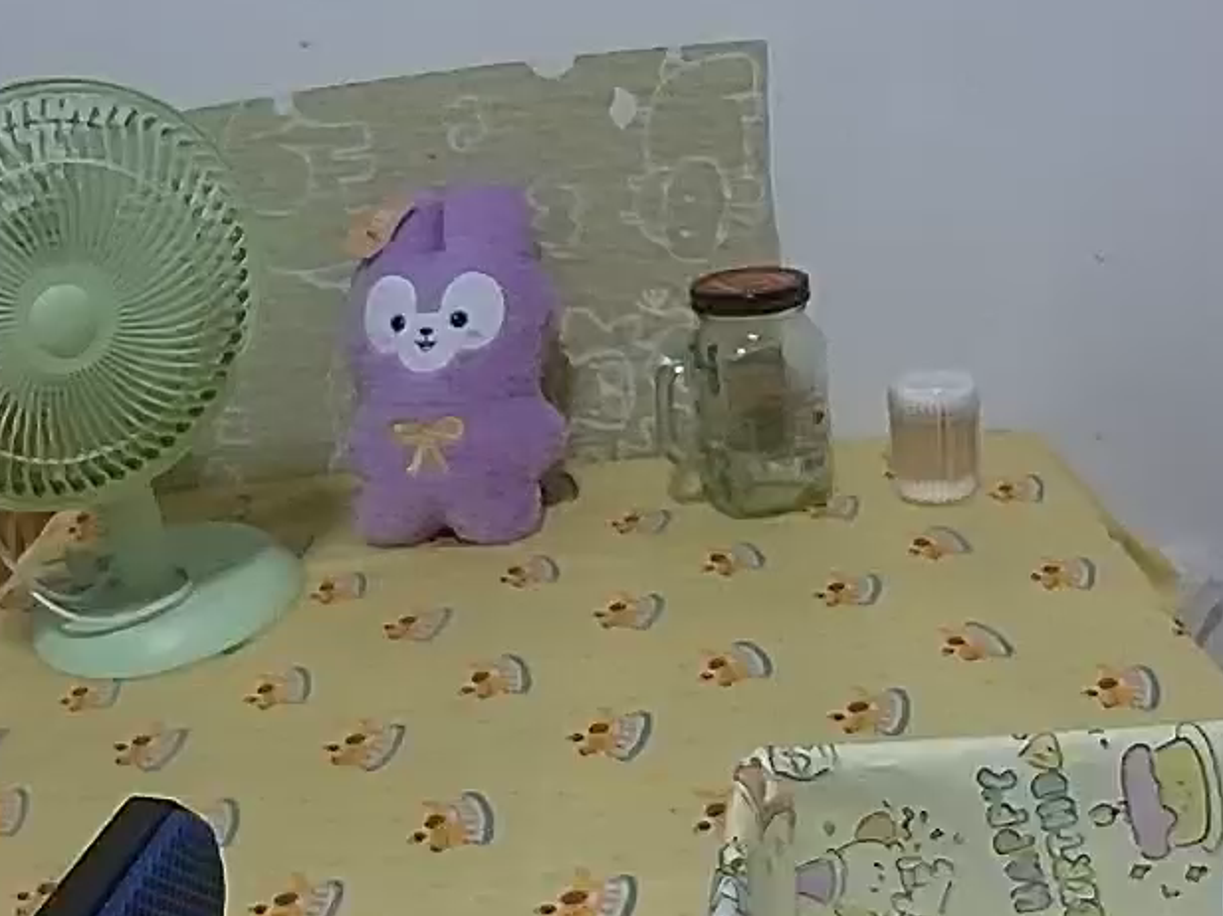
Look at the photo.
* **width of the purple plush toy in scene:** 0.118 m.
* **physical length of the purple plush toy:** 0.218 m.
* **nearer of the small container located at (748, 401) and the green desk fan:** The green desk fan.
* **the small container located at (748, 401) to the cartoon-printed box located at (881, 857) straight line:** 0.404 m.
